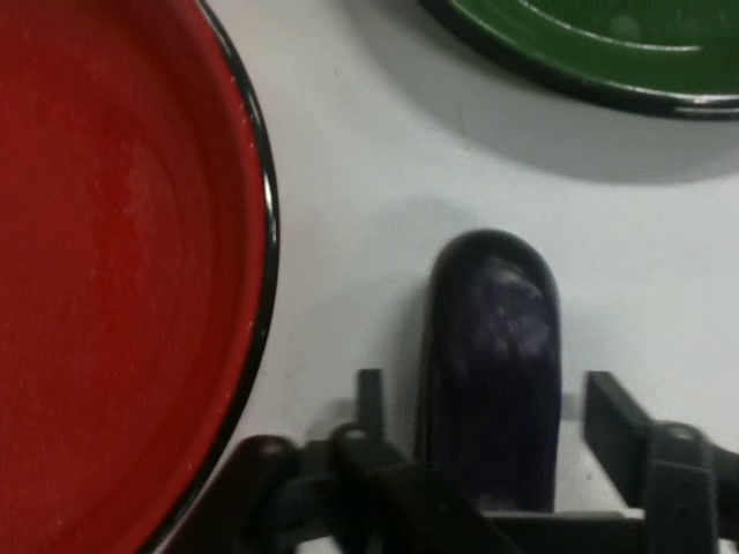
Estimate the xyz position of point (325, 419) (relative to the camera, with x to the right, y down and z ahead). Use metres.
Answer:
(-0.014, 0.045, 0.218)

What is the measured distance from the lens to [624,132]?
223mm

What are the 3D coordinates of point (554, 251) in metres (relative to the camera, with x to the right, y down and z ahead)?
(0.058, -0.008, 0.220)

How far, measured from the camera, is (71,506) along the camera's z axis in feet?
0.695

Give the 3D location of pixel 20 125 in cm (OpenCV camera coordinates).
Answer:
(-11.2, -4.8, 22.5)

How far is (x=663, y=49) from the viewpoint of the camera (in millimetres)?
217

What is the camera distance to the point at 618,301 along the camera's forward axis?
0.217 meters

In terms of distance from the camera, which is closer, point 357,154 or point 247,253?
point 247,253

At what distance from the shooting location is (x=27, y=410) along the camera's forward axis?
0.712 feet

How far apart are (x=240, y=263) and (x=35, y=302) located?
71 mm

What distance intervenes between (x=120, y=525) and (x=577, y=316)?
0.148 m

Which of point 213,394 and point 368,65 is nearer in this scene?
point 213,394

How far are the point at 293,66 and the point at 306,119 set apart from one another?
0.019 meters

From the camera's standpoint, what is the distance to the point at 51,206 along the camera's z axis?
0.223 metres

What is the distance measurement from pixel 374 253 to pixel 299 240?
0.081ft

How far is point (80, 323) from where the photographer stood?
0.219m

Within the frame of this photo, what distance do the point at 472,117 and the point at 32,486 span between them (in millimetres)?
179

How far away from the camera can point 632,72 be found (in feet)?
0.683

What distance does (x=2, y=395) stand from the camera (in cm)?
21.7

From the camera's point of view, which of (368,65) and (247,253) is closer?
(247,253)

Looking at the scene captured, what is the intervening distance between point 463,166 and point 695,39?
8.0cm
